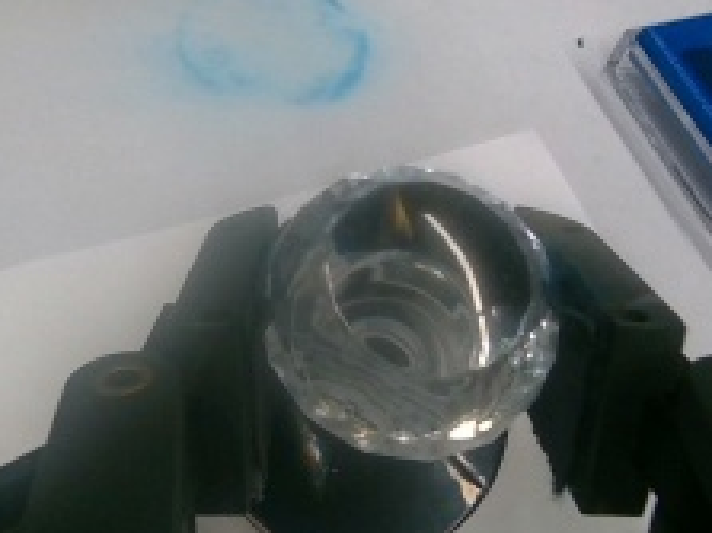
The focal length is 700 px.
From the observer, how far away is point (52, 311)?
0.14m

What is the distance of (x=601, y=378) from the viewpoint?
0.08 meters

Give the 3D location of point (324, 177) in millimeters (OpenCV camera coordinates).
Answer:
(-7, -21, 158)

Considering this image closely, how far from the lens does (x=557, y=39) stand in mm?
188

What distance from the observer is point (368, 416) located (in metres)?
0.08

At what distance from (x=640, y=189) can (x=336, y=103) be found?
0.08 m

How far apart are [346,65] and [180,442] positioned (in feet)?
0.43

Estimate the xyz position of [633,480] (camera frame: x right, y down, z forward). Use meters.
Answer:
(0.032, 0.025, 0.081)

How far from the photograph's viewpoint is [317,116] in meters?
0.17

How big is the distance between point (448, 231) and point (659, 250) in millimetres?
95

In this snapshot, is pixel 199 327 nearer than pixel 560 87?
Yes

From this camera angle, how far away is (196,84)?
0.541 feet

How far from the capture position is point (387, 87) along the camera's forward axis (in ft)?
0.57

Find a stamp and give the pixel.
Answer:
(410, 314)

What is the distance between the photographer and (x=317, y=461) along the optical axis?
0.09m

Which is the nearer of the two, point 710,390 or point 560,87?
point 710,390

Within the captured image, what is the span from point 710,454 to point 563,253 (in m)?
0.03

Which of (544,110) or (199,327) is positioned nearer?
(199,327)
